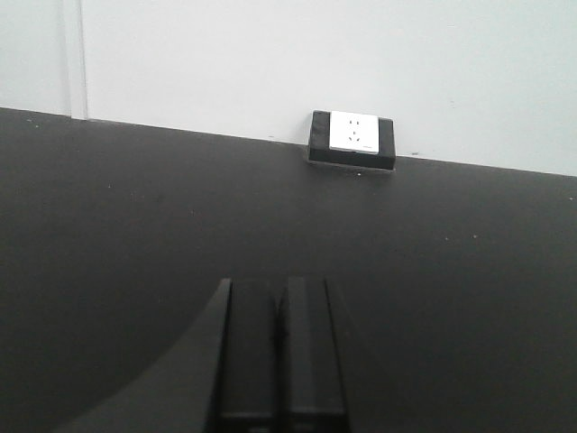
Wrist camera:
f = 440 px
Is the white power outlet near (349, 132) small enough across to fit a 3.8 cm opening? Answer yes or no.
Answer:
No.
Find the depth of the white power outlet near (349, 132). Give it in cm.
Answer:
78.1 cm.
